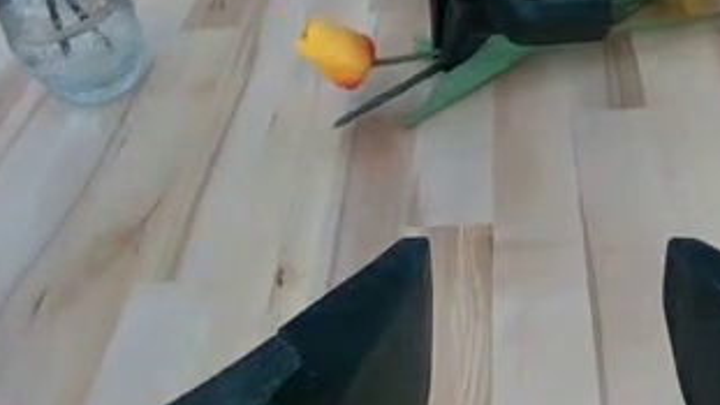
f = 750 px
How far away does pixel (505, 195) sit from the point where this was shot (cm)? around 38.0 cm
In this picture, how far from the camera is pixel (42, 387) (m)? around 0.361 m
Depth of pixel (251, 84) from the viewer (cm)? around 48.2 cm
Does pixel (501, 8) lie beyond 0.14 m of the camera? yes
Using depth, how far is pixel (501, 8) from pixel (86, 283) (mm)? around 242 mm
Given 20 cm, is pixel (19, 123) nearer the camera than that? no
